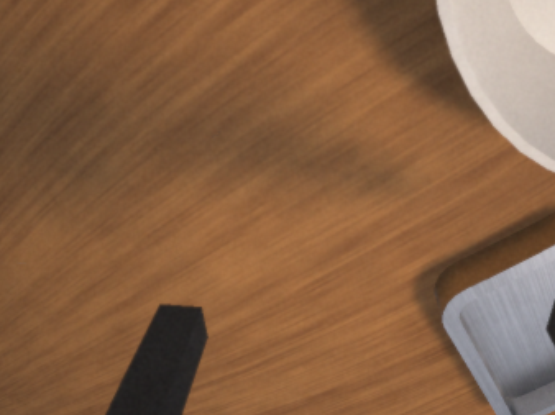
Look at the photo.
> Give the horizontal offset in the image from the fingertips to the tray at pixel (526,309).
right by 7.1 centimetres
> Is point (199,197) at a distance of less than 4 centimetres from the tips of the gripper fingers? True or false?
false
> The tray: how far in front of the fingers, along the direction the hand points?
6.5 centimetres
